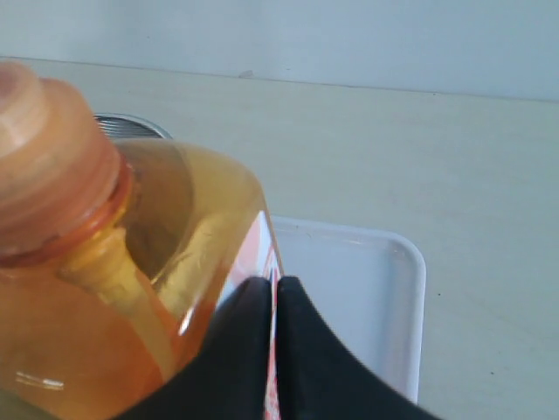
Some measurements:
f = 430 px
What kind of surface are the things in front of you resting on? A plain, pale flat surface
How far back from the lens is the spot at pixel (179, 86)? 0.559 metres
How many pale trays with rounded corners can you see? Just one
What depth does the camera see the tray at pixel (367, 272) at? 0.324 metres
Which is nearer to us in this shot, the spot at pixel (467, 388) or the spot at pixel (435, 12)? the spot at pixel (467, 388)
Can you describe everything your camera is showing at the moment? A large see-through amber object with an orange end fills the left side, very close to the camera. Behind it are a pale tray with rounded corners and part of a round metallic rim, on a light flat surface with a pale wall at the back. Dark, blurry shapes stick up from the bottom edge, probably parts of the gripper.
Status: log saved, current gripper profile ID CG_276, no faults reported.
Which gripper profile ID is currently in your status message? CG_276
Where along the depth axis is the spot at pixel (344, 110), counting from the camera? 0.473 metres
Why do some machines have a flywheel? A flywheel stores rotational energy, which helps keep the machine's speed steady.
